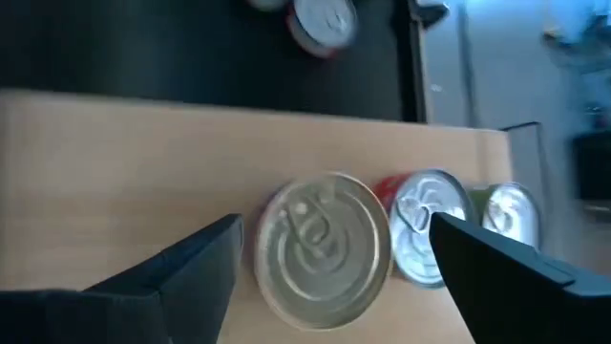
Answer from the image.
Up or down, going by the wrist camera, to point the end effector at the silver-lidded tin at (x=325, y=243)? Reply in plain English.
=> In the wrist camera frame, the gripper points at the silver-lidded tin by going down.
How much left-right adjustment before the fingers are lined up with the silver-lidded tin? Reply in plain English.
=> Lining my fingers up with the silver-lidded tin takes a sideways move of 0.2 centimetres left.
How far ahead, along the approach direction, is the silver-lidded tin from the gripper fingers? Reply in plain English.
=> Only counting the approach direction, the silver-lidded tin is forward of the fingertip plane by 5.6 centimetres.
